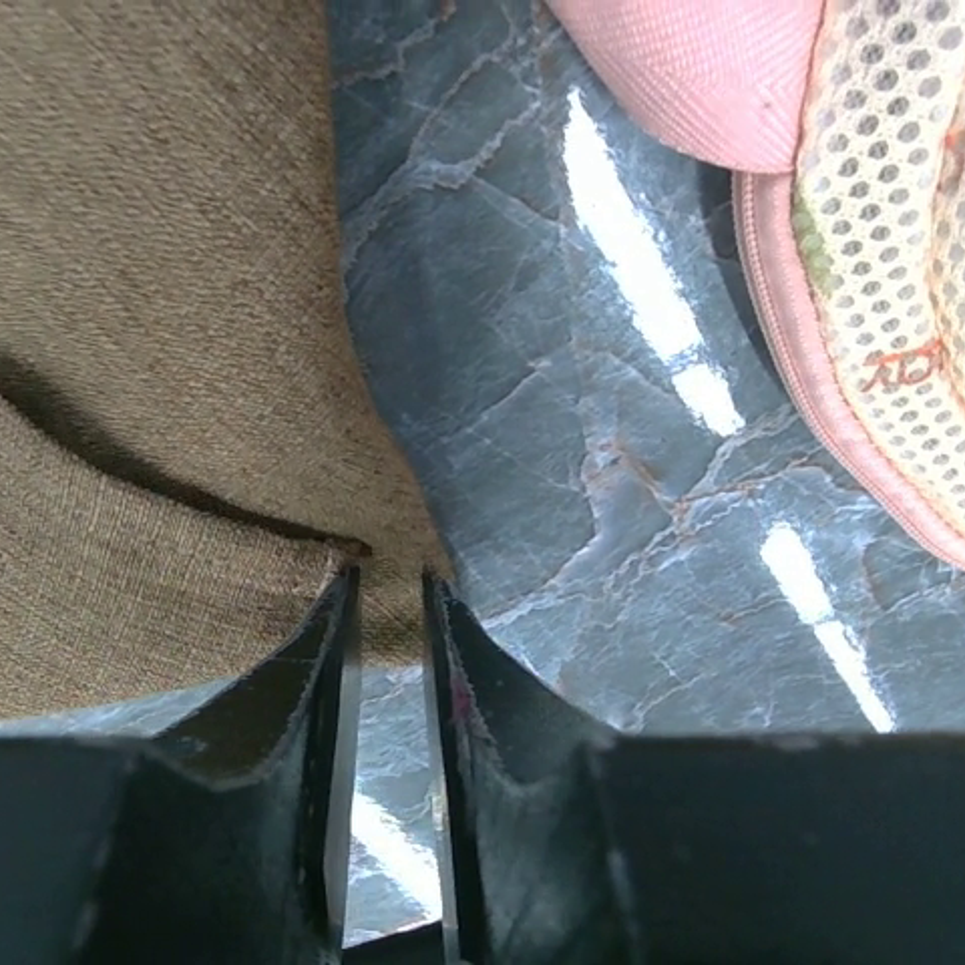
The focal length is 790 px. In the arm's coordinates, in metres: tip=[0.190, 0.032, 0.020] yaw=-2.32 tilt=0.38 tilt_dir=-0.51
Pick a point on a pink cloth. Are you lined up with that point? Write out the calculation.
Pink cloth: at (706, 71)
Going straight down, the gripper lands at: (391, 585)
Error right in the image ≈ 0.041 m
Error up in the image ≈ 0.088 m
Image right, in the arm's axes = (cos(yaw), sin(yaw)) = (cos(-2.32), sin(-2.32)) = (-0.681, -0.732)
Image up, in the arm's axes = (-sin(yaw), cos(yaw)) = (0.732, -0.681)
Move = error right * image right + error up * image up = 0.041 * (-0.681, -0.732) + 0.088 * (0.732, -0.681) = (0.036, -0.090) m
Goal = tip + move = (0.190, 0.032) + (0.036, -0.090) = (0.226, -0.058) m
Length of the move = sqrt(0.036^2 + (-0.090)^2) = 0.097 m
Lined up (within 0.02 m)? 0.097 >= 0.02, so no
